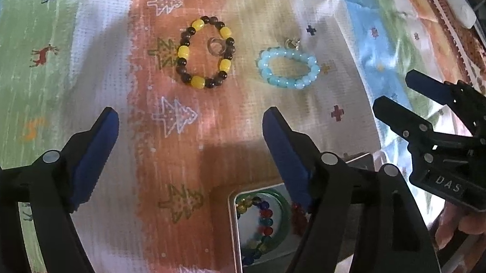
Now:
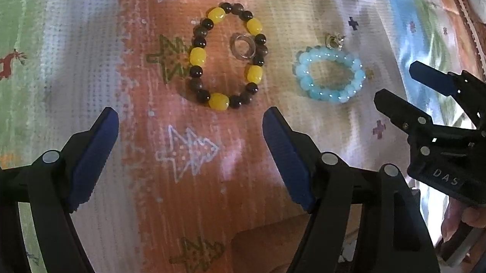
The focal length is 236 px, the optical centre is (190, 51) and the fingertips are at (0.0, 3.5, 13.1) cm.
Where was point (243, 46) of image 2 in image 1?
[217, 46]
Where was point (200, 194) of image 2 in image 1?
[183, 148]
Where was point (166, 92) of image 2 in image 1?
[161, 74]
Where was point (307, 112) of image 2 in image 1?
[267, 94]
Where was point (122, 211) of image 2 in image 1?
[125, 157]
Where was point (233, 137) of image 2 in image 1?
[208, 108]
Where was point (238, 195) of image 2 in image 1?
[213, 153]
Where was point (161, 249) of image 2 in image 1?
[153, 193]
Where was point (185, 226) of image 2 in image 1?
[172, 174]
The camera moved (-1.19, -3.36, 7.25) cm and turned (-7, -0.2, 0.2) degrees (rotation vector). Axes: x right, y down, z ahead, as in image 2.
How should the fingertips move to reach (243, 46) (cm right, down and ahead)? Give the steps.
Same point in image 1: (217, 46)
Lens distortion: small
Corrected for the turn = (217, 46) rotated by (7, 0.2, -0.2) degrees = (218, 17)
Parallax in y = 17 − 46 = -29 px
Pixels from centre = 17 − 51 = -34 px
Depth = (focal length × move down − pixels from centre × move ahead) / parallax = (236 × (-3.36) − (-34) × 7.25) / (-29) = (-792.96 − (-246.5)) / (-29) = -546.46 / (-29) = 18.8 cm
Right of the camera ≈ 4.4 cm
Down from the camera ≈ -0.4 cm
From the fingertips = (right, down, depth) − fingertips = (4.4, -0.4, 18.8) − (0.0, 3.5, 13.1) = (4.4, -3.9, 5.7) cm
Is that point where the fingertips would close? no
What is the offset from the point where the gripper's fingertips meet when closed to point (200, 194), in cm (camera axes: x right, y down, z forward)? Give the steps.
Same point in image 1: (183, 148)
Lens distortion: too large to triangulate
Estimated depth ≈ 13.8 cm
Right of the camera ≈ 0.7 cm
Down from the camera ≈ 9.6 cm
From the fingertips = (right, down, depth) − fingertips = (0.7, 9.6, 13.8) − (0.0, 3.5, 13.1) = (0.7, 6.1, 0.7) cm
Is that point where the fingertips would close? no
